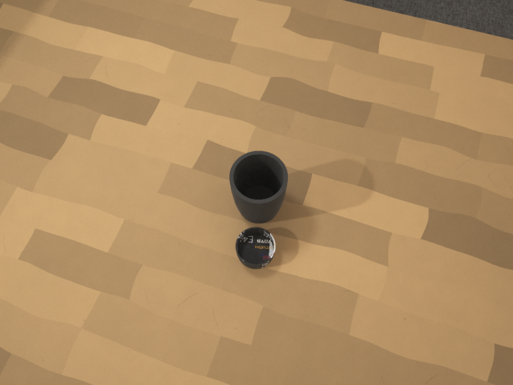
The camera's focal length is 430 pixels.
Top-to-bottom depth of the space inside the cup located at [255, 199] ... 6.4 centimetres
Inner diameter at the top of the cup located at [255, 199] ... 4.9 centimetres
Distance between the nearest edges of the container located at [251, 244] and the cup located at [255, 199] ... 0.7 centimetres
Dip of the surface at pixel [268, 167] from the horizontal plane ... 88°
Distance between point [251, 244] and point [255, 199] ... 5.1 centimetres
